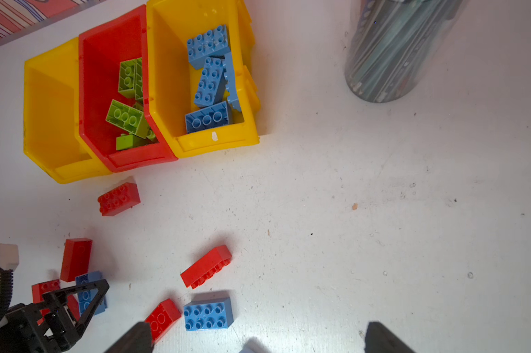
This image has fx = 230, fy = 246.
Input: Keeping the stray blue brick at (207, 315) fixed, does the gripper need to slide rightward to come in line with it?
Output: no
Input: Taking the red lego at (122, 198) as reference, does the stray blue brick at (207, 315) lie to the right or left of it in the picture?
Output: right
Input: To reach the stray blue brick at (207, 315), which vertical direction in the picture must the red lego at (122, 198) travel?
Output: down
